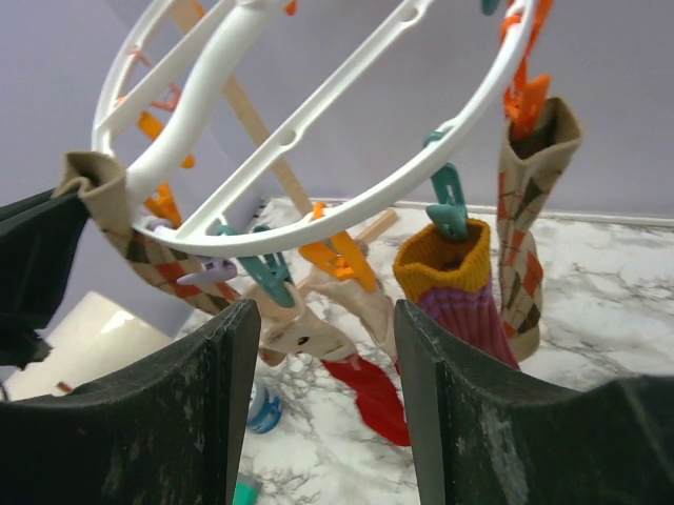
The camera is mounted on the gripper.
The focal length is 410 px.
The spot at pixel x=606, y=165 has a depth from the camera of 55 centimetres.
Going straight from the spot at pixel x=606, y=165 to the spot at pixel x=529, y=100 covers 40 centimetres.
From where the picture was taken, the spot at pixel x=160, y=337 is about 52 centimetres away.
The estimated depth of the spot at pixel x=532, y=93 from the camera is 24 centimetres.
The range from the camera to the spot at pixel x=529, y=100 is 24 centimetres.
